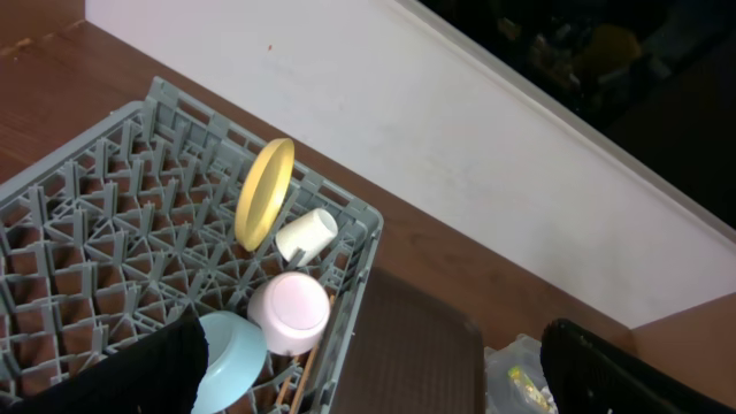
[request] In the actual world, pixel 192,200 is how far from pixel 204,61? (in cm)
[reply] 32.6 centimeters
[request] In the actual world, pixel 365,107 is how far from pixel 431,386? (in cm)
[reply] 55.4 centimeters
[request] Pixel 633,336 is how far from pixel 47,77? (in cm)
[reply] 153.9 centimeters
[request] Pixel 47,77 is less than 100 centimeters from camera, true?
[reply] yes
